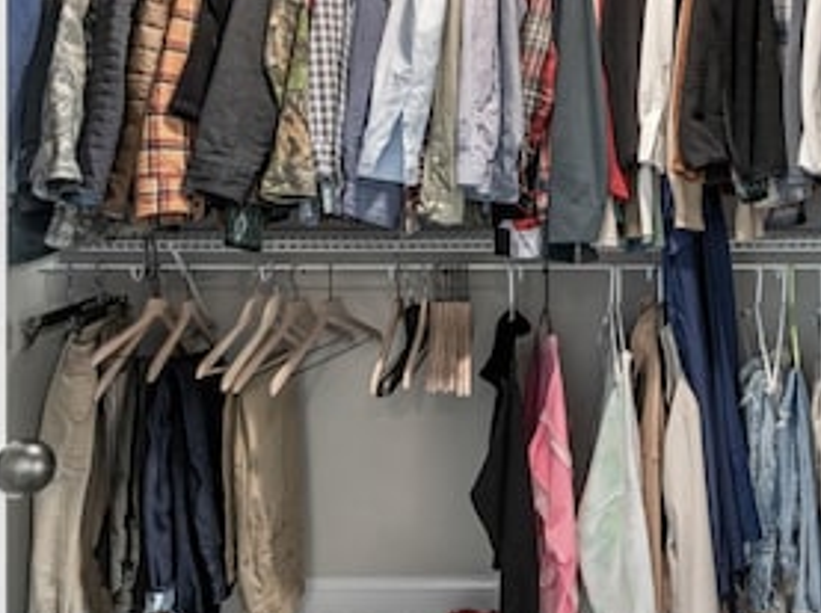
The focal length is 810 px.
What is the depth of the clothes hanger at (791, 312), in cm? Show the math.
Opposite edges: (788, 268), (794, 367)
Actual span ≈ 24.0 cm
Apparent span = √((794 - 788)² + (367 - 268)²) = 99 px
Distance = focal length · actual span / apparent span = 810 · 24.0 / 99 = 196.4 cm
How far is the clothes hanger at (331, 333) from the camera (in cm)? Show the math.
Opposite edges: (332, 280), (268, 392)
Actual span ≈ 32.6 cm
Apparent span = √((332 - 268)² + (392 - 280)²) = 129 px
Distance = focal length · actual span / apparent span = 810 · 32.6 / 129 = 204.7 cm
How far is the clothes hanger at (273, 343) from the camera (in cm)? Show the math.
Opposite edges: (296, 295), (239, 392)
Actual span ≈ 27.3 cm
Apparent span = √((296 - 239)² + (392 - 295)²) = 113 px
Distance = focal length · actual span / apparent span = 810 · 27.3 / 113 = 195.7 cm
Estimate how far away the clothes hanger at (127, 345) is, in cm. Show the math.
Opposite edges: (167, 298), (95, 376)
Actual span ≈ 25.1 cm
Apparent span = √((167 - 95)² + (376 - 298)²) = 106 px
Distance = focal length · actual span / apparent span = 810 · 25.1 / 106 = 191.8 cm
